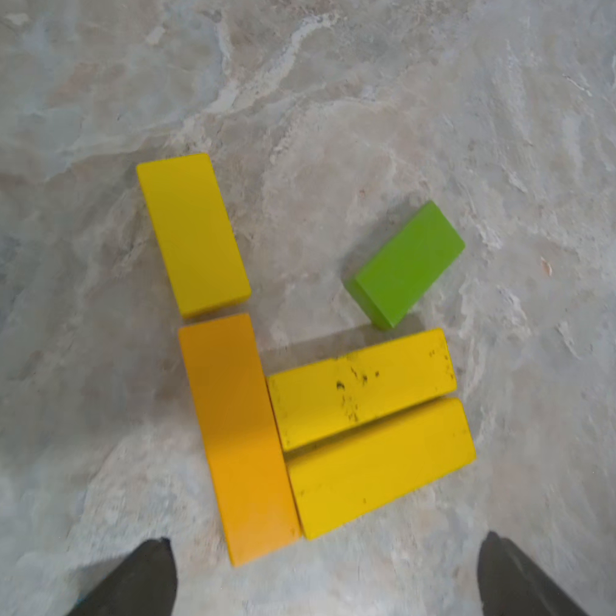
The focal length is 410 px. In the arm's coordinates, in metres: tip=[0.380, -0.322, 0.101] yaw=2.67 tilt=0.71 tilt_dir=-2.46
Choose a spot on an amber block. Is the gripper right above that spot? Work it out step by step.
Amber block: at (239, 438)
Going straight down, the gripper lands at: (271, 490)
Gap right in the image ≈ -0.014 m
Gap up in the image ≈ 0.019 m
Image right, in the arm's axes = (cos(yaw), sin(yaw)) = (cos(2.67), sin(2.67)) = (-0.891, 0.454)
Image up, in the arm's axes = (-sin(yaw), cos(yaw)) = (-0.454, -0.891)
Move = gap right × image right + gap up × image up = -0.014 × (-0.891, 0.454) + 0.019 × (-0.454, -0.891) = (0.004, -0.023) m
Goal = tip + move = (0.380, -0.322) + (0.004, -0.023) = (0.384, -0.345) m
Distance to move = √(0.004² + (-0.023)²) = 0.023 m
Lined up (within 0.02 m)? 0.023 ≥ 0.02, so no
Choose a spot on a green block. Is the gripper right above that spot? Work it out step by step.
Green block: at (406, 263)
Going straight down, the gripper lands at: (271, 490)
Gap right in the image ≈ 0.066 m
Gap up in the image ≈ 0.094 m
Image right, in the arm's axes = (cos(yaw), sin(yaw)) = (cos(2.67), sin(2.67)) = (-0.891, 0.454)
Image up, in the arm's axes = (-sin(yaw), cos(yaw)) = (-0.454, -0.891)
Move = gap right × image right + gap up × image up = 0.066 × (-0.891, 0.454) + 0.094 × (-0.454, -0.891) = (-0.101, -0.054) m
Goal = tip + move = (0.380, -0.322) + (-0.101, -0.054) = (0.279, -0.376) m
Distance to move = √((-0.101)² + (-0.054)²) = 0.115 m
Lined up (within 0.02 m)? 0.115 ≥ 0.02, so no
